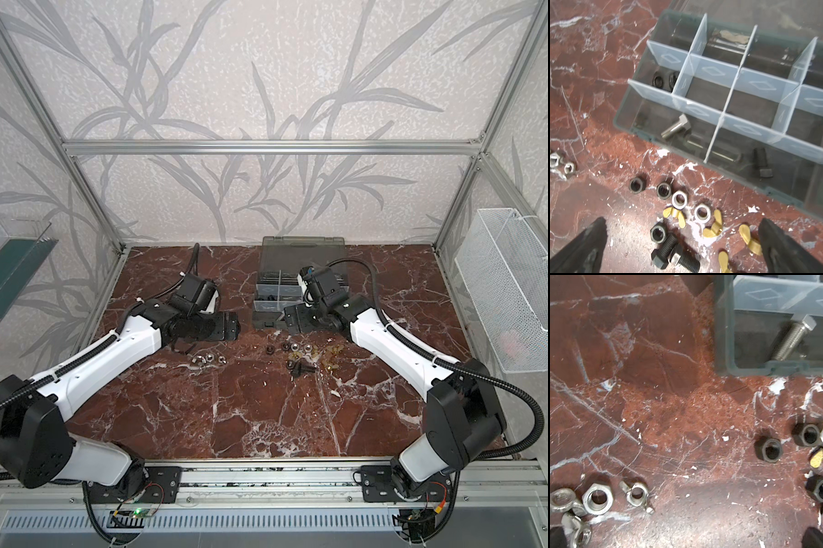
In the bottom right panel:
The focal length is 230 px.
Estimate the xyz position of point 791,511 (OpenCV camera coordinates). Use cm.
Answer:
(11.5, 10.2, 25.4)

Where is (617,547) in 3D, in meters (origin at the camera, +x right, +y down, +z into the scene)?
(-0.064, 0.117, 0.214)

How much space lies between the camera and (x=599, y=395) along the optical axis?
21.0cm

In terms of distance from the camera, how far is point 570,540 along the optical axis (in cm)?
19.8

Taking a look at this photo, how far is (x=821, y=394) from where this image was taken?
0.262 metres

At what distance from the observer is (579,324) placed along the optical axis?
206 millimetres

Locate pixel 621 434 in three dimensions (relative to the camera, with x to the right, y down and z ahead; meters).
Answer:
(-0.060, 0.019, 0.214)

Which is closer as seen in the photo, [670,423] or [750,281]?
[750,281]

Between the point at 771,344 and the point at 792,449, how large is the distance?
10.9 centimetres

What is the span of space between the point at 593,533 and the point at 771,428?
0.649 feet

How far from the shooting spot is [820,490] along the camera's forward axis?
0.260m

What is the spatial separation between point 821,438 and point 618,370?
0.722 ft

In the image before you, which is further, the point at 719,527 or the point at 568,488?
the point at 719,527

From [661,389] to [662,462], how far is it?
6.5 centimetres

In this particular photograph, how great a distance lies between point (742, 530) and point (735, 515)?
0.017m

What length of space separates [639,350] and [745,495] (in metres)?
0.173

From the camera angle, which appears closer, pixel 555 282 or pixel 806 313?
pixel 555 282

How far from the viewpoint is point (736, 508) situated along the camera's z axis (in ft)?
0.787

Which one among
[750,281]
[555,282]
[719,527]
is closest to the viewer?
[750,281]

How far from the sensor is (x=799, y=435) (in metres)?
0.242

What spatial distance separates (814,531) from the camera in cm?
8.9

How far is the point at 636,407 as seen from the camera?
217 mm

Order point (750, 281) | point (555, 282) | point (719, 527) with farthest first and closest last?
point (719, 527) > point (555, 282) > point (750, 281)
